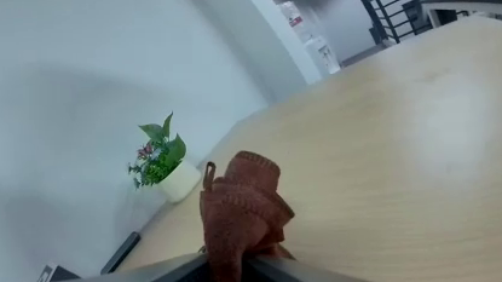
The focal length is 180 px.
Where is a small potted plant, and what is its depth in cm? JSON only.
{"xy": [160, 163], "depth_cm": 45.9}
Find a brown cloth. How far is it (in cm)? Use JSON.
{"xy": [246, 216], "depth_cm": 9.3}
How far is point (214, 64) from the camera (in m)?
0.917
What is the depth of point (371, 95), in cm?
28.8
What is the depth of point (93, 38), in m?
0.526
